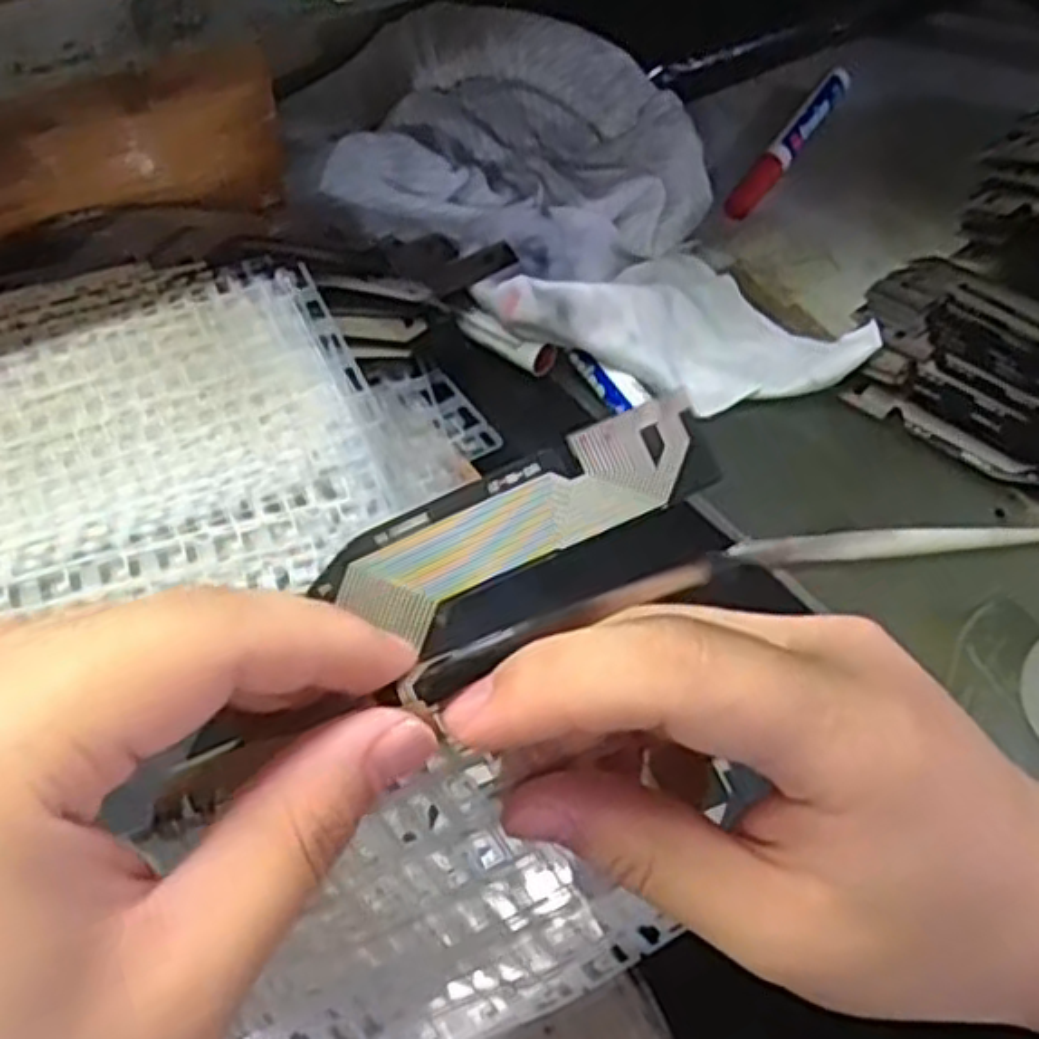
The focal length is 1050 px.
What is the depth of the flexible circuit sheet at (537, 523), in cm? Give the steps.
Edge pixels: (340, 606), (688, 406)
Actual size parallel to the image plane ≈ 8.3 cm
Apparent size = √((688 - 340)² + (606 - 406)²) = 401 px
Distance from the camera = focal length · actual size / apparent size = 1050 · 8.3 / 401 = 21.7 cm
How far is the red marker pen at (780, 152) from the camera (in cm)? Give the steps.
Edge pixels: (847, 70), (729, 218)
Actual size parallel to the image plane ≈ 9.9 cm
Apparent size = √((847 - 729)² + (218 - 70)²) = 189 px
Distance from the camera = focal length · actual size / apparent size = 1050 · 9.9 / 189 = 55.0 cm
